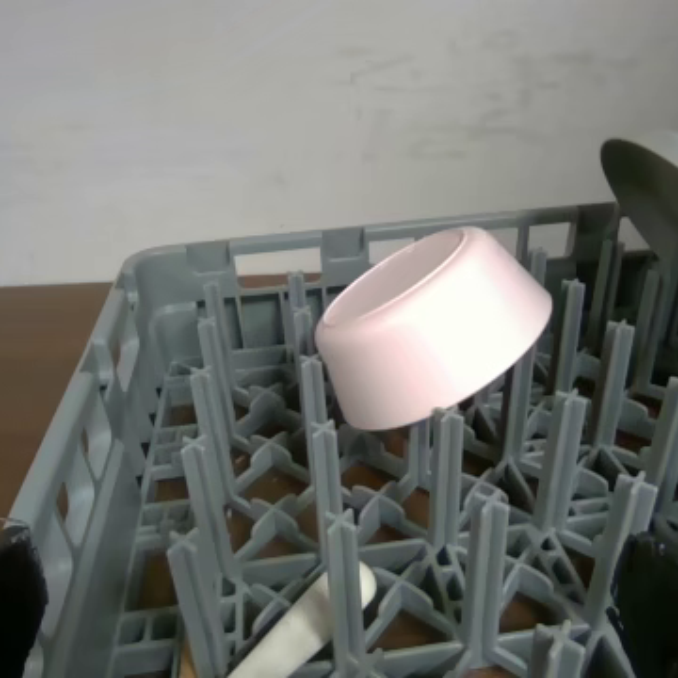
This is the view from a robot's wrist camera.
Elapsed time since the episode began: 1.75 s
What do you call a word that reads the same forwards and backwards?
A palindrome.
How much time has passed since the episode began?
1.75 seconds have passed since the episode began.
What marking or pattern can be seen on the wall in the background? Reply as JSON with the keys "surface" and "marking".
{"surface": "pale wall", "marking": "faint grey smudges and scuffs"}
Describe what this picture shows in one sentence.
A pale pink bowl rests tilted and upside down on the pegs of a grey plastic dish rack, with a white utensil lying lower in the rack and a pale wall behind.
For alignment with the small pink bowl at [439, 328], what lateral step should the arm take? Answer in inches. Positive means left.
-1.8
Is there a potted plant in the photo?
No, there isn't.
